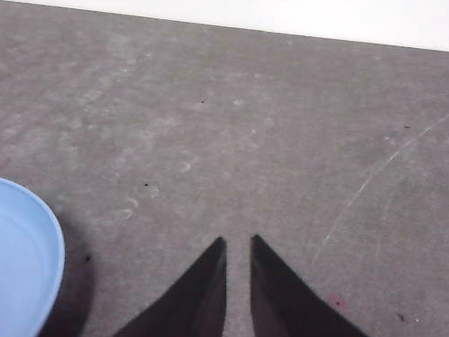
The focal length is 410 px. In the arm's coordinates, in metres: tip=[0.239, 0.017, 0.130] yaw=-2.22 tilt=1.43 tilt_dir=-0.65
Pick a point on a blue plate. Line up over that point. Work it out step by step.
Blue plate: pixel (4, 246)
Spot straight below the gripper: below the image
Gap right in the image ≈ -0.143 m
Gap up in the image ≈ 0.100 m
Image right, in the arm's axes = (cos(yaw), sin(yaw)) = (cos(-2.22), sin(-2.22)) = (-0.605, -0.797)
Image up, in the arm's axes = (-sin(yaw), cos(yaw)) = (0.797, -0.605)
Move = gap right · image right + gap up · image up = -0.143 · (-0.605, -0.797) + 0.100 · (0.797, -0.605) = (0.166, 0.053) m
Goal = tip + move = (0.239, 0.017) + (0.166, 0.053) = (0.405, 0.070) m
Length of the move = √(0.166² + 0.053²) = 0.174 m
Already lined up (within 0.02 m)? 0.174 ≥ 0.02, so no
